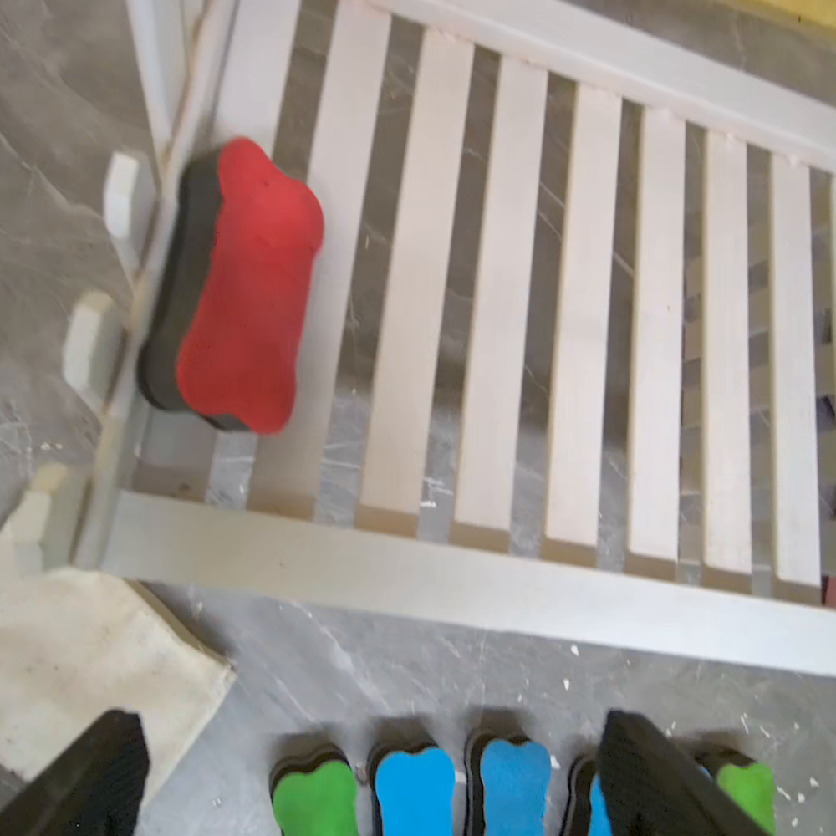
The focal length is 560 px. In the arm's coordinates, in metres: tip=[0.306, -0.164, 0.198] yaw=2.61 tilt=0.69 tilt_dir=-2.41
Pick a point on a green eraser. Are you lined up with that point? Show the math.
Green eraser: pixel (312, 799)
Spot straight below the gripper: (270, 610)
Error right in the picture: about 0.019 m
Error up in the picture: about -0.076 m
Picture right, in the arm's axes = (cos(yaw), sin(yaw)) = (cos(2.61), sin(2.61)) = (-0.862, 0.507)
Picture up, in the arm's axes = (-sin(yaw), cos(yaw)) = (-0.507, -0.862)
Move = error right * picture right + error up * picture up = 0.019 * (-0.862, 0.507) + (-0.076) * (-0.507, -0.862) = (0.022, 0.075) m
Goal = tip + move = (0.306, -0.164) + (0.022, 0.075) = (0.328, -0.089) m
Distance to move = sqrt(0.022^2 + 0.075^2) = 0.078 m
Lined up (within 0.02 m)? 0.078 >= 0.02, so no
